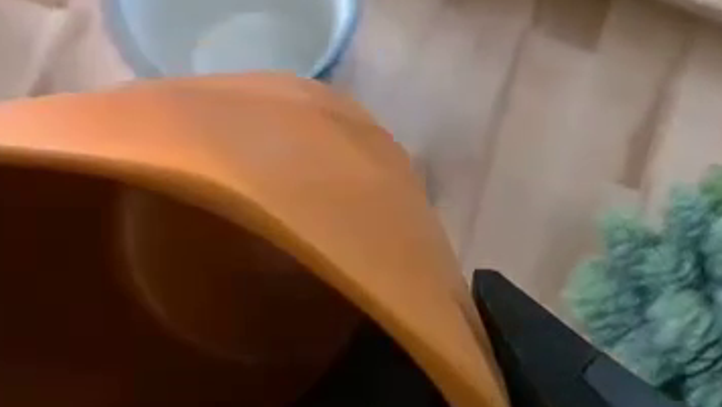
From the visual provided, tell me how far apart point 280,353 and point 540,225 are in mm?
215

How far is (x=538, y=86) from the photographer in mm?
342

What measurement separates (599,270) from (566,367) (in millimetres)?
196

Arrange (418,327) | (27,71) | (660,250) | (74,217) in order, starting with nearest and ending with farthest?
(418,327) < (74,217) < (660,250) < (27,71)

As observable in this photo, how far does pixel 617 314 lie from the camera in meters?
0.245

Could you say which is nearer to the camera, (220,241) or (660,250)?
(220,241)

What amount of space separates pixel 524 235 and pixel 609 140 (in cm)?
7.0

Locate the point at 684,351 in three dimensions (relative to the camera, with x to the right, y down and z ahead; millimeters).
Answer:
(107, 49, 211)

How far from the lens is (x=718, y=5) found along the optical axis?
0.306 m

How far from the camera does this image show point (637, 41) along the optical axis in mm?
348

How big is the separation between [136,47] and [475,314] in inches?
6.88

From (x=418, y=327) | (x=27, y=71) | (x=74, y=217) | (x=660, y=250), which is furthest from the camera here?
(x=27, y=71)

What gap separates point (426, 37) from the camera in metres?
0.341

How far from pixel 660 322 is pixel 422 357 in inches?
7.24

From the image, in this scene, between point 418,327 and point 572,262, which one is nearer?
point 418,327

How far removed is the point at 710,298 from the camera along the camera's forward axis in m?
0.219

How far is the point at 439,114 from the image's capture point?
33.8 cm

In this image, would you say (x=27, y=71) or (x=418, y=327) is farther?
(x=27, y=71)

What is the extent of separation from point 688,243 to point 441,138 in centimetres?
13.9

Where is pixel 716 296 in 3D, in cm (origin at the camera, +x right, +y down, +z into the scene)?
(11.9, 3.1, 21.3)

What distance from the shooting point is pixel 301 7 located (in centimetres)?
25.4

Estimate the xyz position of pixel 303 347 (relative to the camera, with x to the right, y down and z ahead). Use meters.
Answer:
(-0.013, 0.033, 0.151)

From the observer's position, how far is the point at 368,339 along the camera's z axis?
7.9cm
